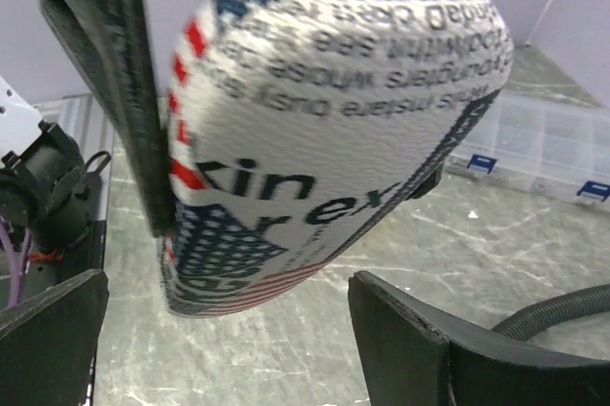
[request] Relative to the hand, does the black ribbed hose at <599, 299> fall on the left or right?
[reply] right
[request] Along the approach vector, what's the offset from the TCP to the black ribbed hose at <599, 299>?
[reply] about 11.6 cm
